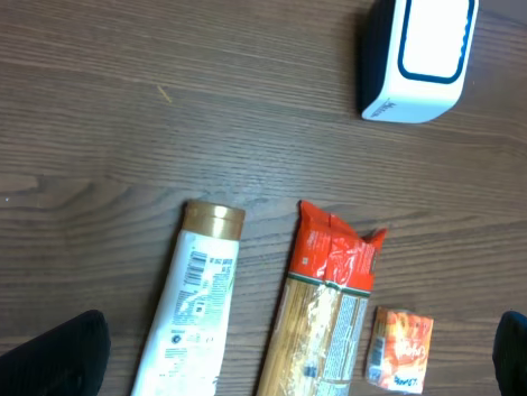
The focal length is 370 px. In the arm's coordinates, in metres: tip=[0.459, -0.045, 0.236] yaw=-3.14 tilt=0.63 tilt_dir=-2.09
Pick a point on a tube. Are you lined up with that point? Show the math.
Tube: at (181, 360)
Going straight down, the gripper lands at: (205, 265)
Gap right in the picture ≈ -0.015 m
Gap up in the picture ≈ -0.076 m
Picture right, in the arm's axes = (cos(yaw), sin(yaw)) = (cos(-3.14), sin(-3.14)) = (-1.000, -0.002)
Picture up, in the arm's axes = (-sin(yaw), cos(yaw)) = (0.002, -1.000)
Move = gap right · picture right + gap up · picture up = -0.015 · (-1.000, -0.002) + (-0.076) · (0.002, -1.000) = (0.015, 0.076) m
New position = tip + move = (0.459, -0.045) + (0.015, 0.076) = (0.474, 0.031) m
Length of the move = √(0.015² + 0.076²) = 0.077 m
Lined up (within 0.02 m)? 0.077 ≥ 0.02, so no
